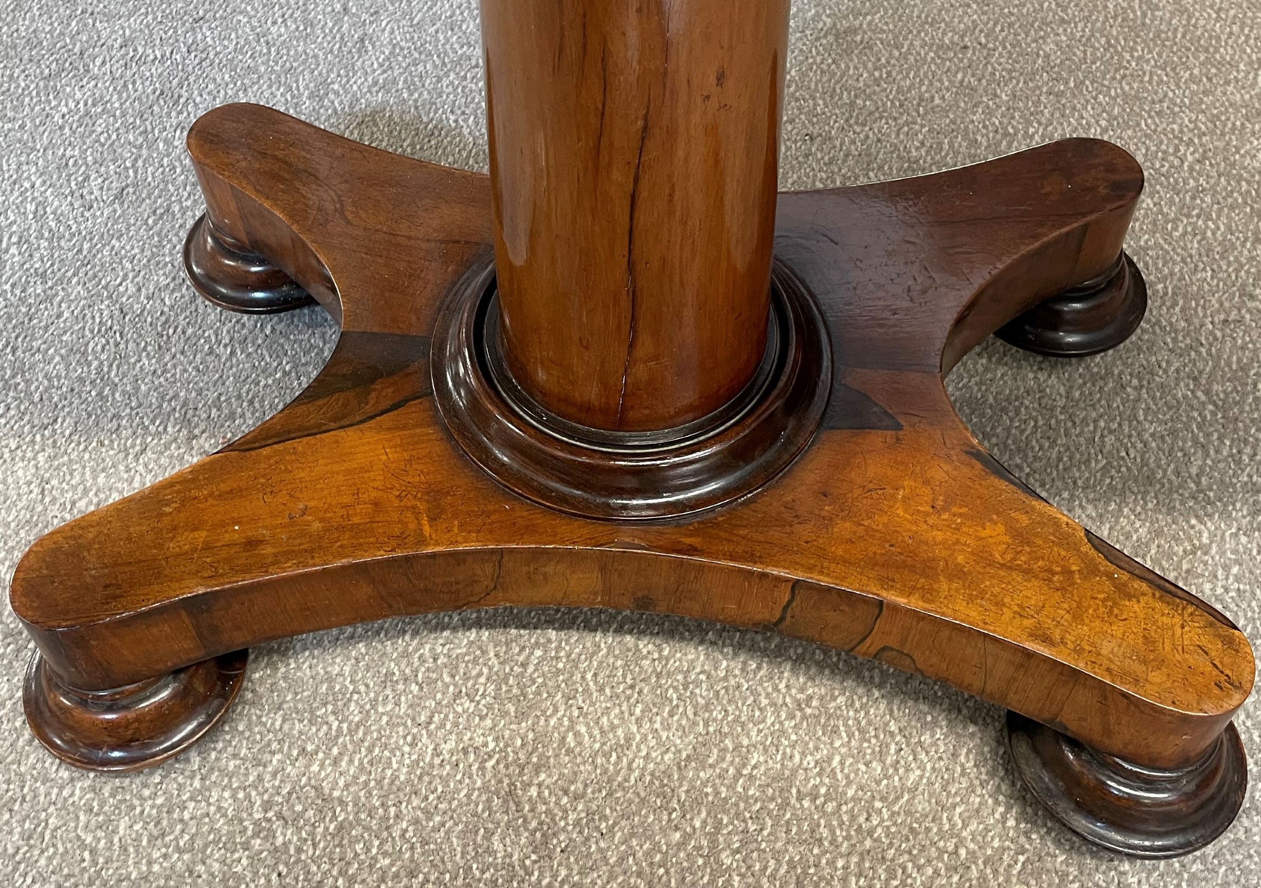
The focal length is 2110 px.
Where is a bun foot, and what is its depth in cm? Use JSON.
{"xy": [1131, 793], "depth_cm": 96.7}
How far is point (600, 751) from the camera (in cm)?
101.7
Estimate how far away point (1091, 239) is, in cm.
110.5
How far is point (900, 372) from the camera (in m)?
1.034
